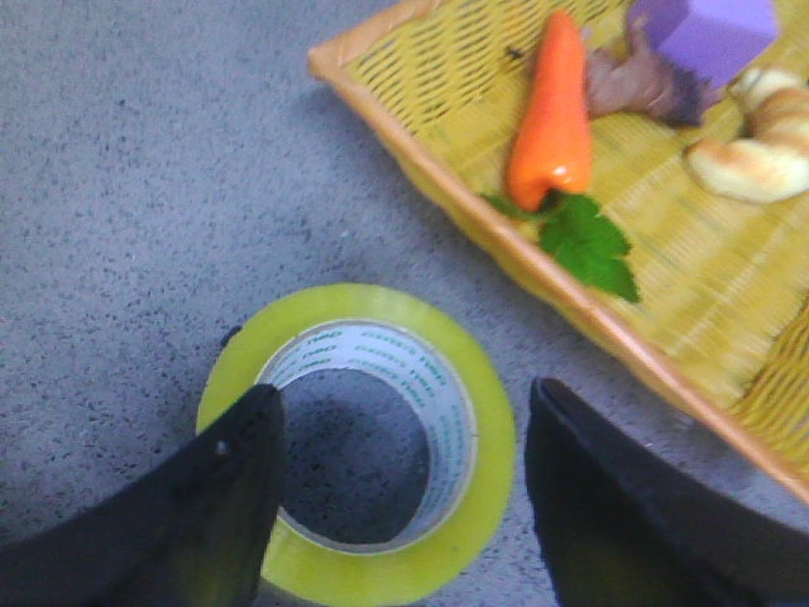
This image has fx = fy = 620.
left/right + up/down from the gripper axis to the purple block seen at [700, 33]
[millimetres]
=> right: 179 millimetres / up: 77 millimetres
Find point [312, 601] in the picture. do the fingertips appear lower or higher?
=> higher
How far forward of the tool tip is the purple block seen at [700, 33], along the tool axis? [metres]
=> approximately 0.298 metres
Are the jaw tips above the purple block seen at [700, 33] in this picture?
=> no
